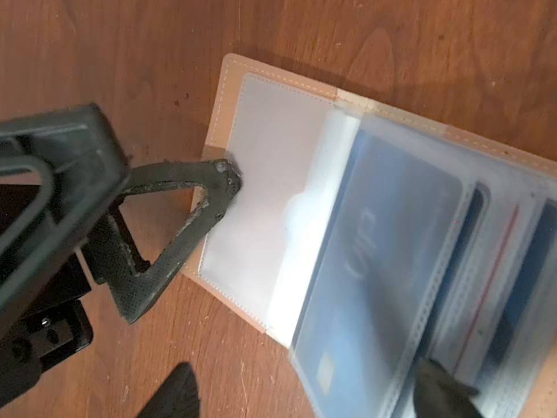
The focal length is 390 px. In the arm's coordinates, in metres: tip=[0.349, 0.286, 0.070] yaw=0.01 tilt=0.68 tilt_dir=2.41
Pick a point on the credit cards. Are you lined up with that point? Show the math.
Credit cards: pixel (385, 255)
Going straight down, the gripper lands at: (357, 340)
Error right in the picture ≈ 0.007 m
Error up in the picture ≈ 0.025 m
Picture right, in the arm's axes = (cos(yaw), sin(yaw)) = (cos(0.01), sin(0.01)) = (1.000, 0.010)
Picture up, in the arm's axes = (-sin(yaw), cos(yaw)) = (-0.010, 1.000)
Move = error right × picture right + error up × picture up = 0.007 × (1.000, 0.010) + 0.025 × (-0.010, 1.000) = (0.007, 0.025) m
New position = tip + move = (0.349, 0.286) + (0.007, 0.025) = (0.356, 0.311) m
Length of the move = √(0.007² + 0.025²) = 0.026 m
Lined up (within 0.02 m)? 0.026 ≥ 0.02, so no
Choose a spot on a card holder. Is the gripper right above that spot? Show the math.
Card holder: pixel (277, 160)
Going straight down, the gripper lands at: (357, 340)
Error right in the picture ≈ -0.049 m
Error up in the picture ≈ 0.050 m
Picture right, in the arm's axes = (cos(yaw), sin(yaw)) = (cos(0.01), sin(0.01)) = (1.000, 0.010)
Picture up, in the arm's axes = (-sin(yaw), cos(yaw)) = (-0.010, 1.000)
Move = error right × picture right + error up × picture up = -0.049 × (1.000, 0.010) + 0.050 × (-0.010, 1.000) = (-0.050, 0.050) m
New position = tip + move = (0.349, 0.286) + (-0.050, 0.050) = (0.299, 0.336) m
Length of the move = √((-0.050)² + 0.050²) = 0.071 m
Lined up (within 0.02 m)? 0.071 ≥ 0.02, so no
